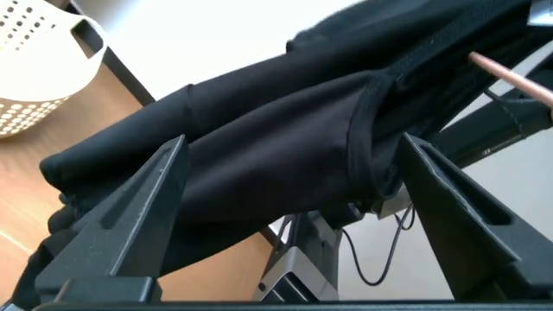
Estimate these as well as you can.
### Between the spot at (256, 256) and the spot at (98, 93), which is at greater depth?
Between the spot at (256, 256) and the spot at (98, 93), the object deeper in the scene is the spot at (256, 256).

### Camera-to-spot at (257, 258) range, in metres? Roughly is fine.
The range from the camera to the spot at (257, 258) is 1.7 metres.

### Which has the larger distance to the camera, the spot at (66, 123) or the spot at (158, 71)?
Checking the spot at (66, 123) against the spot at (158, 71), the farther from the camera turns out to be the spot at (158, 71).

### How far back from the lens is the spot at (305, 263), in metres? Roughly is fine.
The range from the camera to the spot at (305, 263) is 0.5 metres.

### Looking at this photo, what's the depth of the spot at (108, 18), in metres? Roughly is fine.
In camera coordinates, the spot at (108, 18) has a depth of 1.1 metres.

